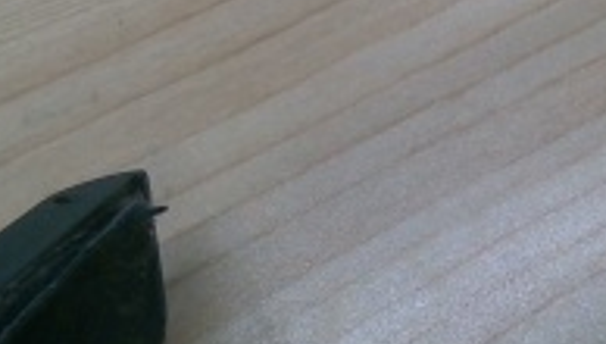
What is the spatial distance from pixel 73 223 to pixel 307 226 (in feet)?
0.123

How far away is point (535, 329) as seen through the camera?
0.091 m

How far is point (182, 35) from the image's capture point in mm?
122

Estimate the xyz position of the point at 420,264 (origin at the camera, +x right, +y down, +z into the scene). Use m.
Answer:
(0.017, 0.013, 0.098)

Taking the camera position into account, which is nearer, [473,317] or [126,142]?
[473,317]

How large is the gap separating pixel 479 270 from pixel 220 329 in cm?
3.8

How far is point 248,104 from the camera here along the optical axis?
114 mm

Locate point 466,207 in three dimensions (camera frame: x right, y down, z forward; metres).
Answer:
(0.025, 0.005, 0.100)

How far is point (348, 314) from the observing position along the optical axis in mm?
96

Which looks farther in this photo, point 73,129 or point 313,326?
point 73,129

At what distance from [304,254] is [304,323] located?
0.40 inches

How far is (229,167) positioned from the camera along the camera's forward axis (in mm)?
109

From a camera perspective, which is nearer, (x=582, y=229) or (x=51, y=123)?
(x=582, y=229)

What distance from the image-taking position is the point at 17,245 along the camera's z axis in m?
0.071

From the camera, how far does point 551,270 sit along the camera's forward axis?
3.69 inches

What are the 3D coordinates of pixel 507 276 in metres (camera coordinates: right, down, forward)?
(0.030, 0.015, 0.095)

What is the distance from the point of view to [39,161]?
4.53 inches

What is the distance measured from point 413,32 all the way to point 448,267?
0.139 feet

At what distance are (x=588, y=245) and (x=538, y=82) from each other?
0.029m

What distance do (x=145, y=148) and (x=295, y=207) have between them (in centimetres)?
2.7

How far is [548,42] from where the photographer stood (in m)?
0.110
